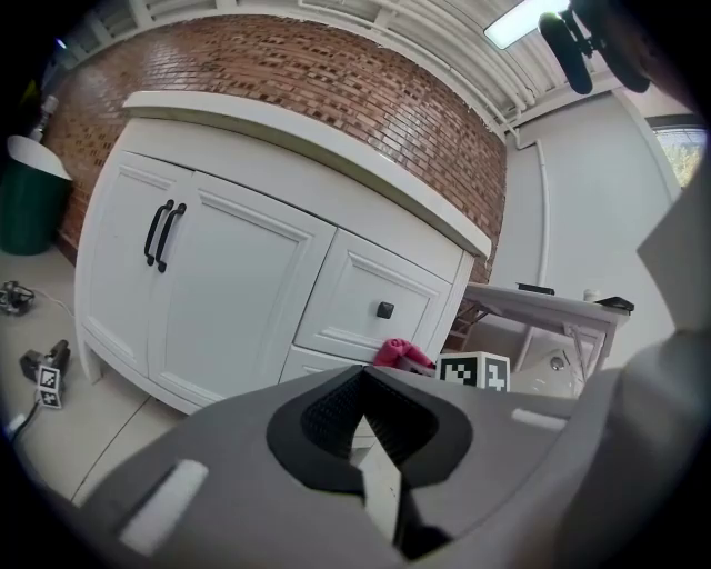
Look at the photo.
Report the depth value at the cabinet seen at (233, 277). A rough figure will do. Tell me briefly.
Roughly 25 centimetres from the viewpoint.
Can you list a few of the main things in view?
White cabinet, green bin, brick wall, side table
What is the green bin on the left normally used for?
It is normally used for holding trash.
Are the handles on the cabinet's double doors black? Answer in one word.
Yes
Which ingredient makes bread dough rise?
Yeast
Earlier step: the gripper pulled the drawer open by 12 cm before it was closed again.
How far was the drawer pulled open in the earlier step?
12 cm
